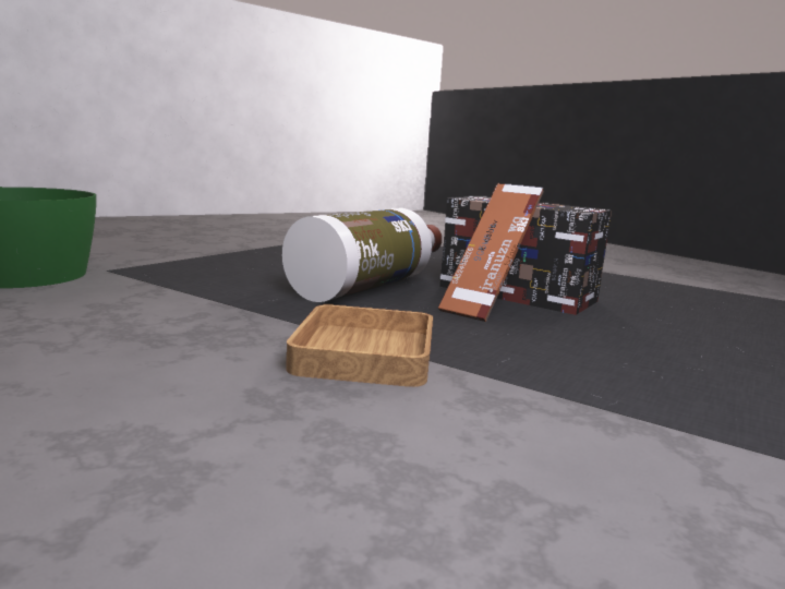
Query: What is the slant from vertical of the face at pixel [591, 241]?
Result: 1 degree
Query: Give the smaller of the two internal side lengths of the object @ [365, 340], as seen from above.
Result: 0.074 m
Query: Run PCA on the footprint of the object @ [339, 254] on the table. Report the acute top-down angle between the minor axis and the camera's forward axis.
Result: 56 degrees
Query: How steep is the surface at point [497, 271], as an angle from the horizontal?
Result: 48 degrees
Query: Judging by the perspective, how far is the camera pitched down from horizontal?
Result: 14 degrees
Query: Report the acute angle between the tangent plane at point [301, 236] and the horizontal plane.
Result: 90 degrees
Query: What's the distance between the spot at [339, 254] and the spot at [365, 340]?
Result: 0.098 m
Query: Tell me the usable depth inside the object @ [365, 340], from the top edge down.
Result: 0.014 m
